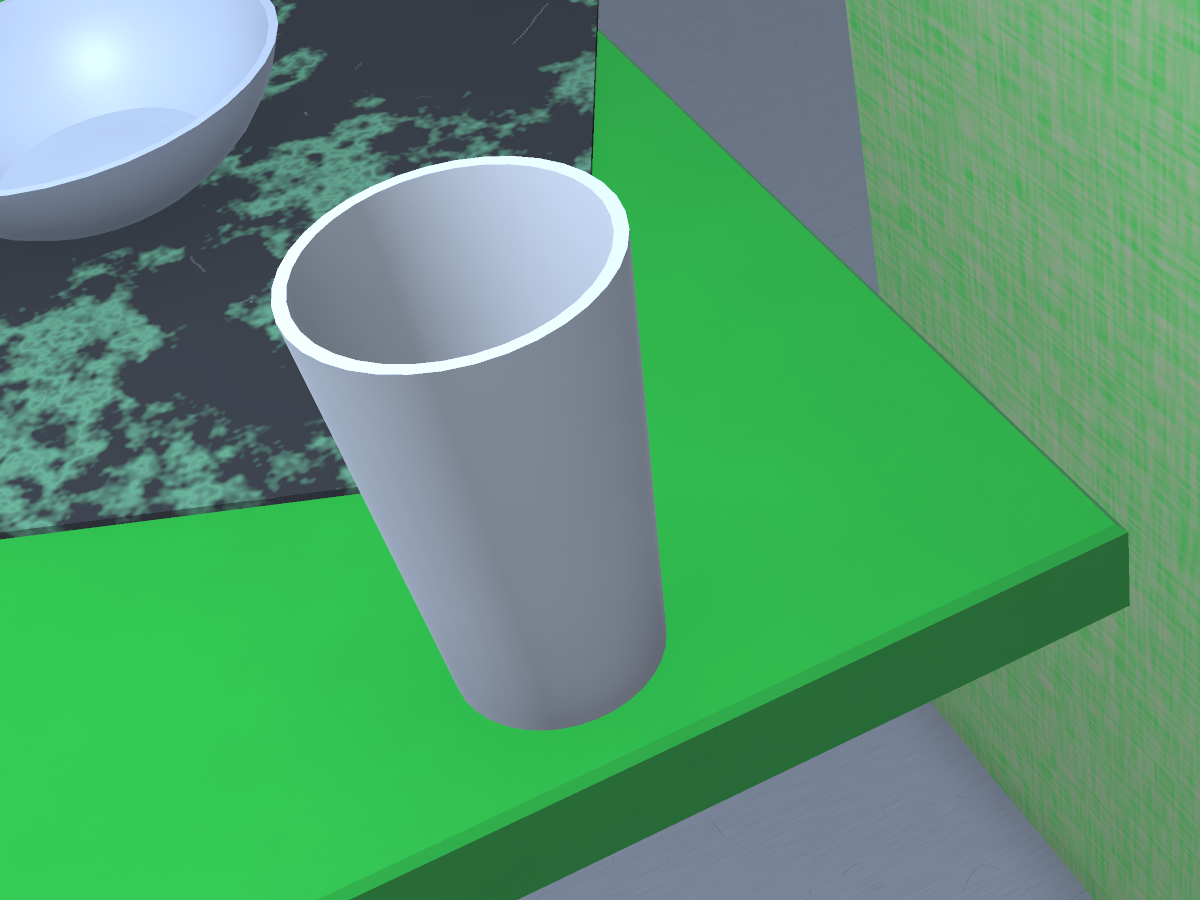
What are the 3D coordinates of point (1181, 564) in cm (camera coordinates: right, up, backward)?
(30.1, -5.9, -103.8)

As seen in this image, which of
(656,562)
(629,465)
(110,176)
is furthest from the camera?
(110,176)

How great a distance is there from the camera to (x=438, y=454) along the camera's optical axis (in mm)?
373

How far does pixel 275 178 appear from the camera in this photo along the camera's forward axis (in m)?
0.628

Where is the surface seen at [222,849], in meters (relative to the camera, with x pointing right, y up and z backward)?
(-0.080, -0.085, -0.426)

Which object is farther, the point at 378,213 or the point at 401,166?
the point at 401,166

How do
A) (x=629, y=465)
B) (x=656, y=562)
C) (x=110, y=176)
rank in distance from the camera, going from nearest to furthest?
1. (x=629, y=465)
2. (x=656, y=562)
3. (x=110, y=176)

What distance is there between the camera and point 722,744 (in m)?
0.434

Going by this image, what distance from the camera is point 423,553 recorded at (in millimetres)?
399

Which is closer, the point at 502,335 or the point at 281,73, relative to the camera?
the point at 502,335

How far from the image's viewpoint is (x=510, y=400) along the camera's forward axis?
0.365 metres

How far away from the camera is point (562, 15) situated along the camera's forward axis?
675 millimetres

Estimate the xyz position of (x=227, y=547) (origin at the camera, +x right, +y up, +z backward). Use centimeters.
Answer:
(-9.3, -2.4, -50.1)

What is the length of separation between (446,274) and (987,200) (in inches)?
27.79

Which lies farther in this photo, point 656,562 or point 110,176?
point 110,176

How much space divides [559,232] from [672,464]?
0.101m

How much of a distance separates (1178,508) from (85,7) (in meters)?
0.606

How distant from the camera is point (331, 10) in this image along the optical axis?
2.325 ft

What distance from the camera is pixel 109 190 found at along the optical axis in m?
0.578

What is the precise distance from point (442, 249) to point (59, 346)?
20.3 centimetres

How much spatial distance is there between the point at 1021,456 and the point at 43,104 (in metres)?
0.367

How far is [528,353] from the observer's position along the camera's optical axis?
14.16 inches

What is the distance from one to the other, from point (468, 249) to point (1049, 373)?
2.385ft
